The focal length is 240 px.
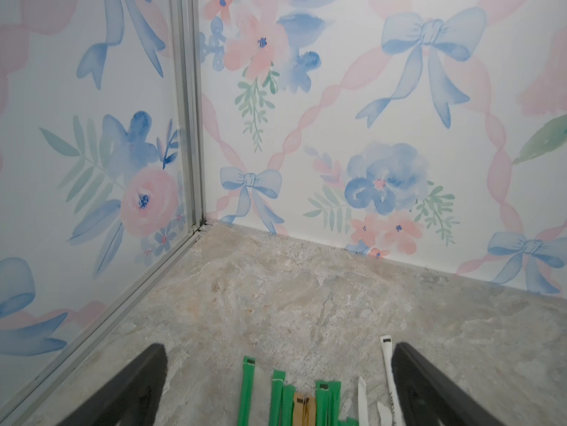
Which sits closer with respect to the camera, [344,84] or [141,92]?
[141,92]

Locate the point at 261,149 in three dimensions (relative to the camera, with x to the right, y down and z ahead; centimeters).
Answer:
(-4.5, -11.9, 48.4)

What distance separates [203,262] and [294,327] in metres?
0.196

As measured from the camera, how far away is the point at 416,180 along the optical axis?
44.6cm

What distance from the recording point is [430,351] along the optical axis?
0.314 metres

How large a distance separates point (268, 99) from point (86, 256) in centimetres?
37.1

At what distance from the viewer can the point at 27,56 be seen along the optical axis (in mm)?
235

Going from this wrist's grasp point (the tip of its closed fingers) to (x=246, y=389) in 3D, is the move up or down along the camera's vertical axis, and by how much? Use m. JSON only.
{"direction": "down", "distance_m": 0.122}

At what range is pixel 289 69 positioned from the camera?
1.384 feet

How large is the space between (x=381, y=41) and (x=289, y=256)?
372mm

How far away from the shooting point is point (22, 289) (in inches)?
10.37

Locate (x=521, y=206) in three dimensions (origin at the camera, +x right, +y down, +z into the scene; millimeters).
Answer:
(426, -10, 430)

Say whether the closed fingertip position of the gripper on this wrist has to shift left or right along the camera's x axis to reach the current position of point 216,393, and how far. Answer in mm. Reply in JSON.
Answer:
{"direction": "left", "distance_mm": 70}

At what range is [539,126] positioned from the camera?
0.380 metres

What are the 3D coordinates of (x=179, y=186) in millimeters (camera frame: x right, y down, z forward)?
(-214, -51, 491)

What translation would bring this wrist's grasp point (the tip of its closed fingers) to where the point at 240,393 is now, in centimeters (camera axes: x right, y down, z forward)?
(-4.5, 12.7, 15.5)

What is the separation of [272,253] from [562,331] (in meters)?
0.475

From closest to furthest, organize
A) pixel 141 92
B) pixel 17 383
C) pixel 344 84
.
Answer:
pixel 17 383, pixel 141 92, pixel 344 84

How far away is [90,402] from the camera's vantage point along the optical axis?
0.063 meters

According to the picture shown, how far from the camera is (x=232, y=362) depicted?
0.905ft

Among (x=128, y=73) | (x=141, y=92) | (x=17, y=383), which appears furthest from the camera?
(x=141, y=92)

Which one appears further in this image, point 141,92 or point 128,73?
point 141,92

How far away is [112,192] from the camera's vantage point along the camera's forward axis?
34.9 cm

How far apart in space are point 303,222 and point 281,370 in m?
0.292

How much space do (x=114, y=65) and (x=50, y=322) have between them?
32.2 cm

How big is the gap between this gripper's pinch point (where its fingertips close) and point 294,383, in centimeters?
21.1

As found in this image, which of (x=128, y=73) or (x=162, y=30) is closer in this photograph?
(x=128, y=73)
